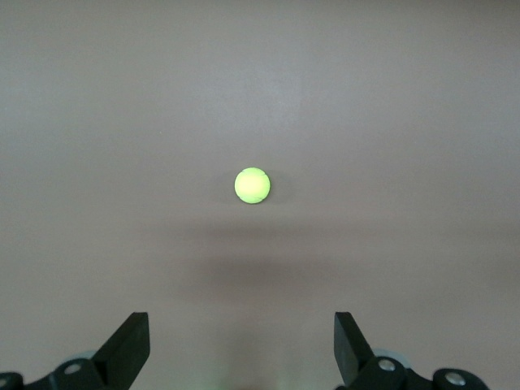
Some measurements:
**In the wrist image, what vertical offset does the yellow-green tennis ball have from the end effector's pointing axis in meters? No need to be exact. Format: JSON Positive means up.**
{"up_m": 0.05}

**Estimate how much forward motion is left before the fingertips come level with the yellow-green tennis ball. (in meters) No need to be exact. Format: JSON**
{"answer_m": 0.41}

